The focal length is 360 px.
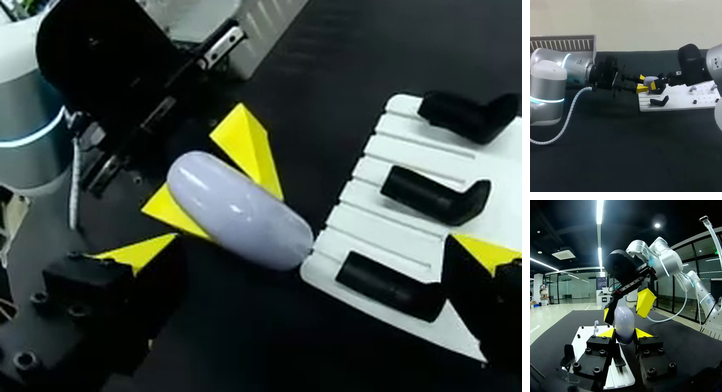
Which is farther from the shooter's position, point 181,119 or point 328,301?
point 328,301

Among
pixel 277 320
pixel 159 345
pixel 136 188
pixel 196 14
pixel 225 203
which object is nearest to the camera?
pixel 225 203

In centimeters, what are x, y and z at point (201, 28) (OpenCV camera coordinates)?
(-9.8, -24.9, 49.8)

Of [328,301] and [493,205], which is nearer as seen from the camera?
[493,205]

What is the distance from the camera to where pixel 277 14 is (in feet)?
1.198

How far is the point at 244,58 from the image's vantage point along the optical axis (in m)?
0.357

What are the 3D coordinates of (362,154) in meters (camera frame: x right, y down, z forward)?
(0.075, -0.030, 0.256)

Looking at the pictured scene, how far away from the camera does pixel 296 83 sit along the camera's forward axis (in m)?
0.329

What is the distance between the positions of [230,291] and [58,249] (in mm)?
293

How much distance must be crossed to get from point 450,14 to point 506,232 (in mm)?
216

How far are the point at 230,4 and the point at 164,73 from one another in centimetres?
36.9

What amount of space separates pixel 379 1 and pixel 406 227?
0.255 meters

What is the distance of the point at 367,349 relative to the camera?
197mm

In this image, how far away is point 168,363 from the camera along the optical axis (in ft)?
0.877

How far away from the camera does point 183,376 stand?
255 mm

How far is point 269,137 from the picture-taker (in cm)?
31.4

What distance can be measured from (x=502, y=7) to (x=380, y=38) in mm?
124

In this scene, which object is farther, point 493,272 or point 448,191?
point 448,191

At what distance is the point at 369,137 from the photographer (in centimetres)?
25.9

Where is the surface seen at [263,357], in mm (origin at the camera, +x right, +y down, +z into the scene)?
(-3, 113, 231)

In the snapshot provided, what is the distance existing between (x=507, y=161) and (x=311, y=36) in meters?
0.247

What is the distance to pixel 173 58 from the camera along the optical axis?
0.636 ft

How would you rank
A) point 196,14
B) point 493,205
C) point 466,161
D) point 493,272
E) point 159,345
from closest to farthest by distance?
point 493,272 < point 493,205 < point 466,161 < point 159,345 < point 196,14
